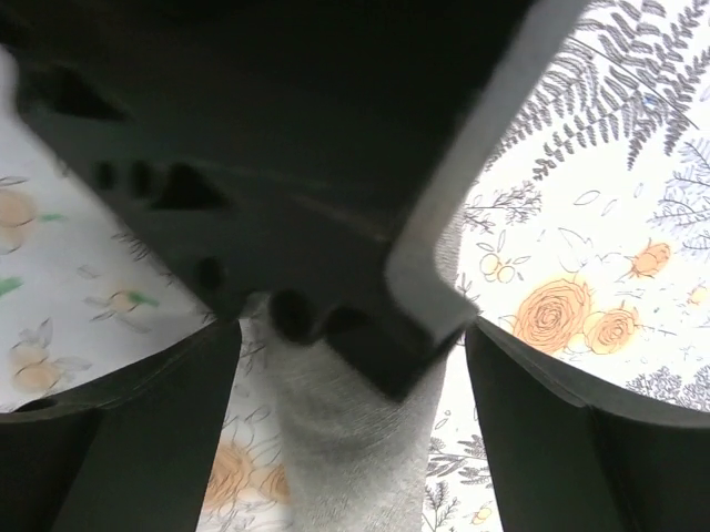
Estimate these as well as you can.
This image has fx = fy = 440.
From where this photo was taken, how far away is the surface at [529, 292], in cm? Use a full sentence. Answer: The z-distance from the camera to the surface at [529, 292] is 19.3 cm.
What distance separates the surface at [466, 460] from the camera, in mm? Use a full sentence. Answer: Relative to the camera, the surface at [466, 460] sits at a depth of 227 mm.
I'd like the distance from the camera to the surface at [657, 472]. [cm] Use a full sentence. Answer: The estimated depth of the surface at [657, 472] from the camera is 5.5 cm.
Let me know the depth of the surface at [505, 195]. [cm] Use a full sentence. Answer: Measured from the camera, the surface at [505, 195] is 17.1 cm away.
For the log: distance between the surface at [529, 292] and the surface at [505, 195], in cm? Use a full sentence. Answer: The vector from the surface at [529, 292] to the surface at [505, 195] has a length of 4.9 cm.
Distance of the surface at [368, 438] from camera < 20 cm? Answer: Yes.
